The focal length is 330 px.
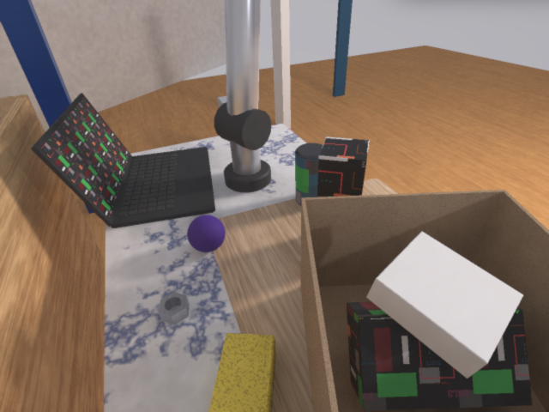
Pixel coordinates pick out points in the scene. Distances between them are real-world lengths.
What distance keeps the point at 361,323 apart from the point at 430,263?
9.2 cm

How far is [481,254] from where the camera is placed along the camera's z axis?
0.47 meters

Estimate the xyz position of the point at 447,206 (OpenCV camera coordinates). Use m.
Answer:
(0.226, 0.001, 0.428)

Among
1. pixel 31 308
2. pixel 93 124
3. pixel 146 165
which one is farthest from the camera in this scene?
pixel 146 165

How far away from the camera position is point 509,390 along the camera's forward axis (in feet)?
1.09

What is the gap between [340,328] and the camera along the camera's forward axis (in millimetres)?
455

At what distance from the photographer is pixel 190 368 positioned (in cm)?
42.0

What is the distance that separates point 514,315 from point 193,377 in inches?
14.58

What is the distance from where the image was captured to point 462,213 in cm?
43.5

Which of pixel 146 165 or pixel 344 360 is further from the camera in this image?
pixel 146 165

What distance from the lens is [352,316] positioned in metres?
0.37

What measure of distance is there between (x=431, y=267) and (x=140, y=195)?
621 millimetres

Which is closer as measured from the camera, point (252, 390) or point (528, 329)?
point (252, 390)

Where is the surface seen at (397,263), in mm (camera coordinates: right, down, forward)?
(124, 57, 330)

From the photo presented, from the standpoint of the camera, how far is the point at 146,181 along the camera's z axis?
2.573 ft

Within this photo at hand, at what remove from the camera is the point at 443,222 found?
44.4 cm

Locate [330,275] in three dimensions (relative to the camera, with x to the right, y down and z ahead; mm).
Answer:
(86, 107, 502)

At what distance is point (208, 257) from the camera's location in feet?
1.92

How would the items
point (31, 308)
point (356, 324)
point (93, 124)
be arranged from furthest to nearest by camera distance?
point (93, 124) > point (31, 308) > point (356, 324)

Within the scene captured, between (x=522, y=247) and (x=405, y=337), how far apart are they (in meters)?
0.19

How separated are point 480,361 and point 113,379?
40.8 cm

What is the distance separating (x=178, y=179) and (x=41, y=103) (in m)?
1.29

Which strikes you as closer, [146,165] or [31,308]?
[31,308]
